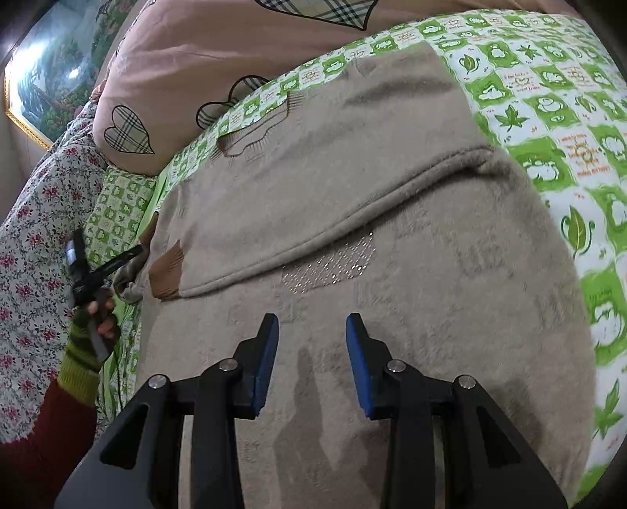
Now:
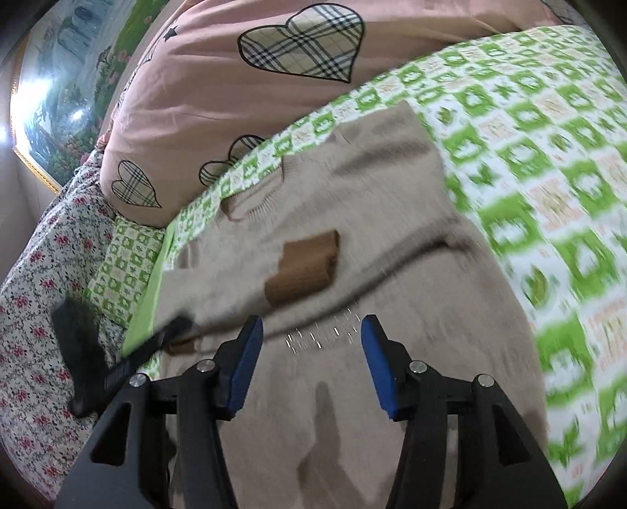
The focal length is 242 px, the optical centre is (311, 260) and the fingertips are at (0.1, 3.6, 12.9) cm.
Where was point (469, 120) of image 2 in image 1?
[494, 69]
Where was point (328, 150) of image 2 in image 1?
[340, 86]
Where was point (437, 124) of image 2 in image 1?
[460, 68]
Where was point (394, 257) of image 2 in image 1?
[417, 181]
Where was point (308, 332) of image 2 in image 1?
[309, 266]
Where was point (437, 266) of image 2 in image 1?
[468, 193]
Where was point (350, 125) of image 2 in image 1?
[366, 60]
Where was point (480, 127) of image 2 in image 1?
[505, 77]
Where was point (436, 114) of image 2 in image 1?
[459, 60]
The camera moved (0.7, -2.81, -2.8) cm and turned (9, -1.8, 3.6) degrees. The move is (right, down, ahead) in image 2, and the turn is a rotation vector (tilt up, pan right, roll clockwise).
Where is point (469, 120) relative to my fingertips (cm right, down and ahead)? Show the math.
Same point in image 1: (494, 69)
Lens distortion: too large to triangulate
Estimated depth ~ 16.0 cm
Right of the camera ~ 14.7 cm
Down from the camera ~ -13.1 cm
Offset = (right, down, depth) - fingertips = (14.7, -13.1, 16.0) - (0.1, 3.6, 12.9) = (14.6, -16.7, 3.1) cm
Between the fingers? no
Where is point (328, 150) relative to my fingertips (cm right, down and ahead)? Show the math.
Same point in image 1: (340, 86)
Lens distortion: too large to triangulate
Estimated depth ~ 28.1 cm
Right of the camera ~ 2.2 cm
Down from the camera ~ -13.8 cm
Offset = (right, down, depth) - fingertips = (2.2, -13.8, 28.1) - (0.1, 3.6, 12.9) = (2.1, -17.4, 15.2) cm
Between the fingers? no
